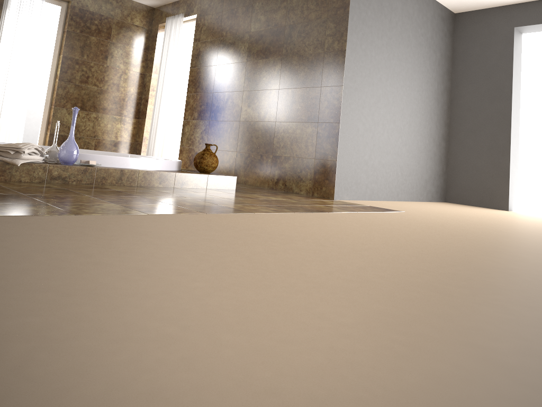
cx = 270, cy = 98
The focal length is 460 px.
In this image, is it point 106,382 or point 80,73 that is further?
point 80,73

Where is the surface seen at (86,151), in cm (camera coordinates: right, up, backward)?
(-203, -59, -502)

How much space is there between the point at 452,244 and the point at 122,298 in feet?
5.59

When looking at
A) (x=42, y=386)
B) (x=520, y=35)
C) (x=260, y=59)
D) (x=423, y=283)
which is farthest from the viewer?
(x=520, y=35)

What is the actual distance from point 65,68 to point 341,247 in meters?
5.57

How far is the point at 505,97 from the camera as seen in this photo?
5525 mm

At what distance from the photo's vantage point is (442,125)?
5817 mm

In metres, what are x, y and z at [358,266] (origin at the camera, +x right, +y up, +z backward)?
(0.28, -0.53, -1.45)

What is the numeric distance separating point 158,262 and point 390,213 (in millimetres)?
2512

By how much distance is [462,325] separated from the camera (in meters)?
0.96

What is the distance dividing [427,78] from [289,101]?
1889 millimetres

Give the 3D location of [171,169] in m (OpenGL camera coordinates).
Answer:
(-0.88, -0.62, -4.01)

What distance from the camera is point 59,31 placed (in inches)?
249

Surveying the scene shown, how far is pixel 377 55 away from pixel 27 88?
14.5 feet

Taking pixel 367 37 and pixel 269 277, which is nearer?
pixel 269 277

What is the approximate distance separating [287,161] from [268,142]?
0.36 metres

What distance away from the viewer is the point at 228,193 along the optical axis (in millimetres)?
3744

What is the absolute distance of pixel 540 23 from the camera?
5.39 metres

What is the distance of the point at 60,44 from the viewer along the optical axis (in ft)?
20.9

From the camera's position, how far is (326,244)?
1.80m

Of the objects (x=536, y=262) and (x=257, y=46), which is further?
(x=257, y=46)

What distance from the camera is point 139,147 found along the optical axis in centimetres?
689

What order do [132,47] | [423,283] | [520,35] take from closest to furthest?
[423,283] < [520,35] < [132,47]
